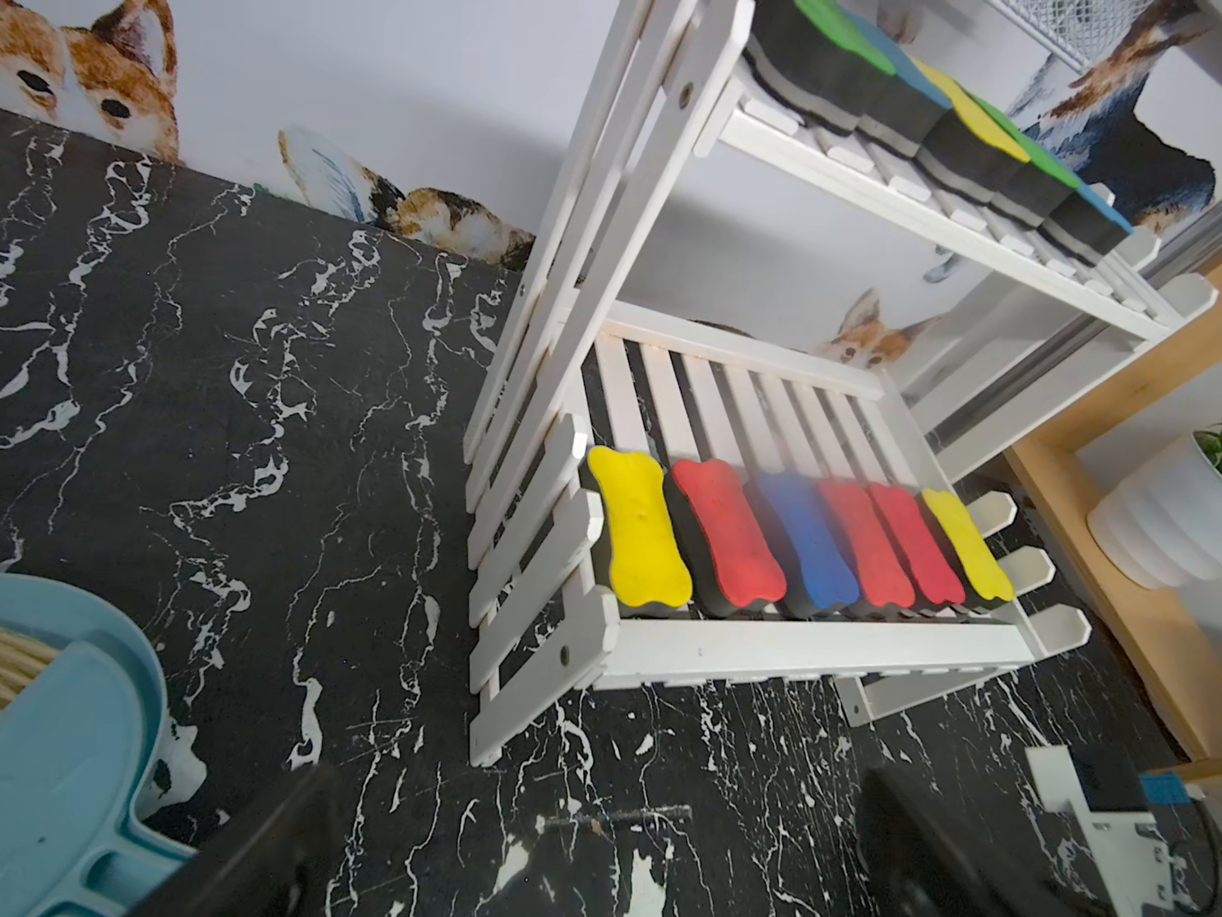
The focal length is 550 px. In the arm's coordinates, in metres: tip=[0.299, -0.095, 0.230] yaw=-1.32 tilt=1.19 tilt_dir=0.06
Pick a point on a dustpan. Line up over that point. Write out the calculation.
Dustpan: pixel (2, 770)
Spot straight below the gripper: (399, 896)
Error right in the picture ≈ -0.156 m
Error up in the picture ≈ 0.032 m
Picture right, in the arm's axes = (cos(yaw), sin(yaw)) = (cos(-1.32), sin(-1.32)) = (0.248, -0.969)
Picture up, in the arm's axes = (-sin(yaw), cos(yaw)) = (0.969, 0.248)
Move = error right × picture right + error up × picture up = -0.156 × (0.248, -0.969) + 0.032 × (0.969, 0.248) = (-0.008, 0.159) m
Goal = tip + move = (0.299, -0.095) + (-0.008, 0.159) = (0.291, 0.064) m
Length of the move = √((-0.008)² + 0.159²) = 0.159 m
Lined up already (within 0.02 m)? 0.159 ≥ 0.02, so no
